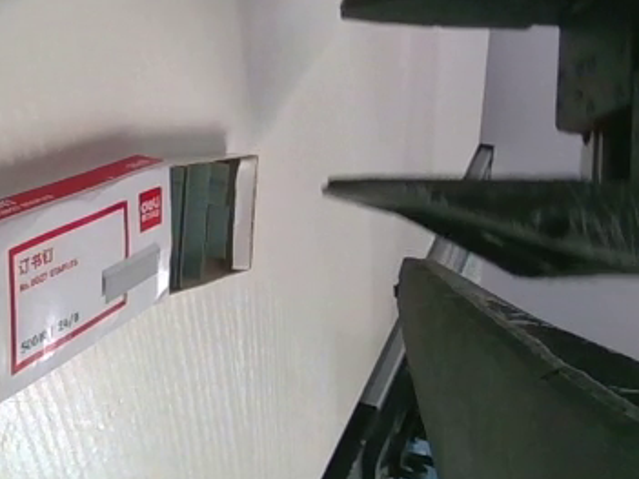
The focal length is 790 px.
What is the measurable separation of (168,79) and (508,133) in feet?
2.117

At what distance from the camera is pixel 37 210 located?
15.3 centimetres

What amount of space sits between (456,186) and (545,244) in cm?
3.0

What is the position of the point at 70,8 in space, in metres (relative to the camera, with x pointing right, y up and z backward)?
(-0.055, 0.051, -0.165)

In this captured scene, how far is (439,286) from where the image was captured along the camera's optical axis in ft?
0.434

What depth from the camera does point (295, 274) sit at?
345mm

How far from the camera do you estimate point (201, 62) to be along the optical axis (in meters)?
0.229

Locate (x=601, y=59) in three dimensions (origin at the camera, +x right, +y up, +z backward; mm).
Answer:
(87, 58, -263)

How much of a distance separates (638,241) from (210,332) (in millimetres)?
135

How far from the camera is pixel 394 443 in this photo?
59.9 centimetres

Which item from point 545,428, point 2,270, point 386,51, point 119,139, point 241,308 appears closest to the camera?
point 545,428

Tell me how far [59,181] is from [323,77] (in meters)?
0.177

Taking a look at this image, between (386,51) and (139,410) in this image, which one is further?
(386,51)

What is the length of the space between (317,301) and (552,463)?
0.289 metres

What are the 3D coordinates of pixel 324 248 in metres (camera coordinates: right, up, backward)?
(0.001, -0.004, -0.380)

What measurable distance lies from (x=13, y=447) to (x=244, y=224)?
0.102 m

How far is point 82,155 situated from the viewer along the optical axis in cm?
18.1

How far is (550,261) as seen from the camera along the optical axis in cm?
25.1

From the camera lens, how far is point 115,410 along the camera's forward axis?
0.220 metres

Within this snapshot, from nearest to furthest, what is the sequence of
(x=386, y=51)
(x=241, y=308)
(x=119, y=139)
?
(x=119, y=139) < (x=241, y=308) < (x=386, y=51)

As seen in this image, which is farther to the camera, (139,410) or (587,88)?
(587,88)

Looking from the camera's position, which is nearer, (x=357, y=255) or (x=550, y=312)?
(x=357, y=255)

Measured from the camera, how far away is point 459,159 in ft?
2.280
